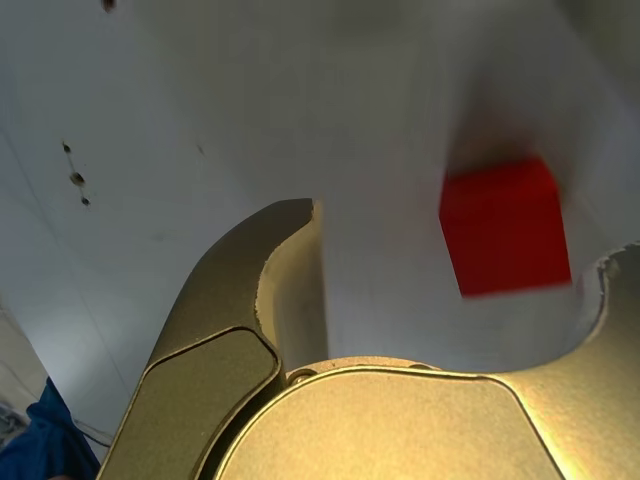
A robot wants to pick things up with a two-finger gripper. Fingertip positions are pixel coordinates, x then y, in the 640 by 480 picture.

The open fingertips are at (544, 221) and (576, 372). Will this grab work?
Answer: No

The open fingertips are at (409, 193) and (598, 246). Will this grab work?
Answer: Yes

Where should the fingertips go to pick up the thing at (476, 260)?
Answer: [[427, 232], [586, 202]]

